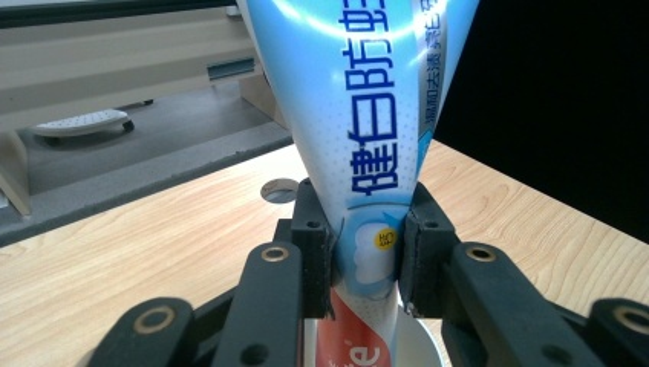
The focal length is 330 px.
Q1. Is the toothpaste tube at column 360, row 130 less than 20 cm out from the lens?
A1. yes

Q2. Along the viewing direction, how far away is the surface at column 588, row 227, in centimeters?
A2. 35.0

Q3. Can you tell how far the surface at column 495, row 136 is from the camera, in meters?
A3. 1.097

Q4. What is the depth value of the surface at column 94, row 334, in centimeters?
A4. 25.5

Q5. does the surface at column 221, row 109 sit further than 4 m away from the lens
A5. no

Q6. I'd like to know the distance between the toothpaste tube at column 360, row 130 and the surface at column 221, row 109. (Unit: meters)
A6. 2.040

